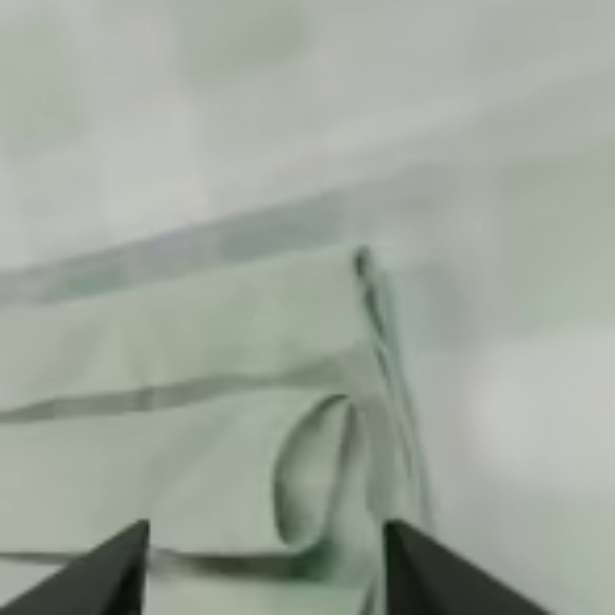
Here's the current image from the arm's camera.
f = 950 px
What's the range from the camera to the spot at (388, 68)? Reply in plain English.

Roughly 23.0 centimeters from the viewpoint.

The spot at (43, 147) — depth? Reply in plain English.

Roughly 30.4 centimeters from the viewpoint.

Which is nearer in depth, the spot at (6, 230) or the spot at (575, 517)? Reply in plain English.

The spot at (575, 517) is closest.

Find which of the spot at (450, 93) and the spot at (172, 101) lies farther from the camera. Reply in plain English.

It's the spot at (172, 101).

